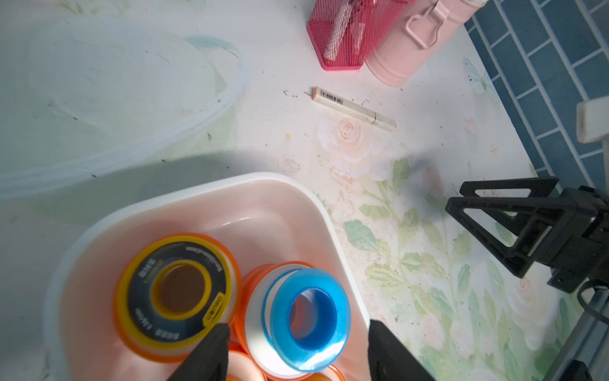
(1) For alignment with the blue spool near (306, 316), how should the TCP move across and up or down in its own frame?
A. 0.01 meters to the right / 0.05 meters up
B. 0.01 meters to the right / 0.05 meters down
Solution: B
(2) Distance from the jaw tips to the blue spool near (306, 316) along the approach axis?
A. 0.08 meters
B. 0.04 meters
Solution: B
